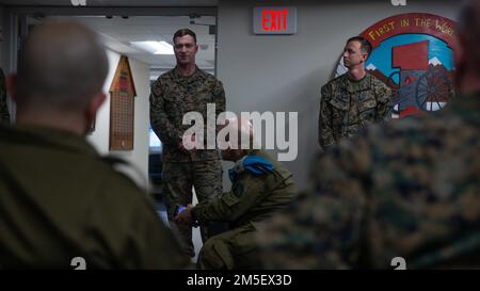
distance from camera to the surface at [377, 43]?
The depth of the surface at [377, 43] is 686.7 cm.
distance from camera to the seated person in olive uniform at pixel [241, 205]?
The depth of the seated person in olive uniform at pixel [241, 205] is 493.1 cm.
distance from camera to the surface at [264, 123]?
The depth of the surface at [264, 123] is 689.5 cm.
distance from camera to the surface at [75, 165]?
The depth of the surface at [75, 165] is 328.1 cm.
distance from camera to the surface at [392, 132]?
The depth of the surface at [392, 132] is 320.2 cm.
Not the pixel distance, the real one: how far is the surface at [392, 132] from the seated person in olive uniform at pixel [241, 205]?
The real-world distance between the surface at [392, 132] and the seated person in olive uniform at pixel [241, 205] is approximately 185.0 cm.
